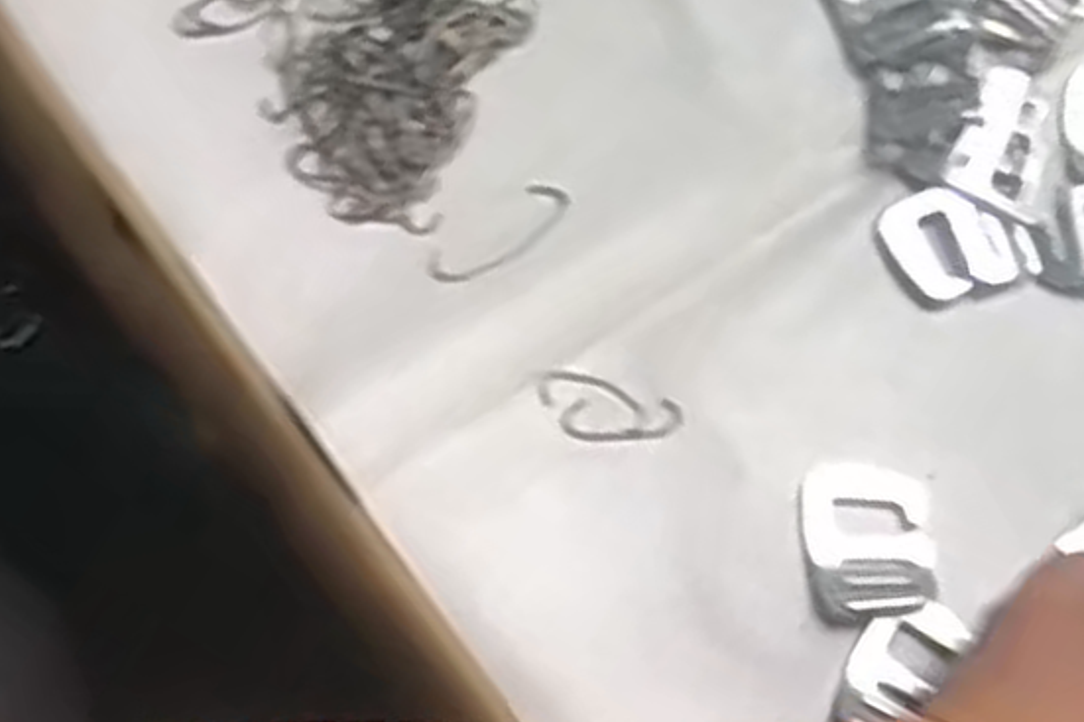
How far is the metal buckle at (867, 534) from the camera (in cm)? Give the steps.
Endpoints: (861, 462), (861, 625)
True size ≈ 4.7 cm
Size in the image = 625 - 462 = 163 px
Focal length ≈ 1480 px
Distance from the camera = focal length · true size / size in the image = 1480 · 4.7 / 163 = 42.7 cm
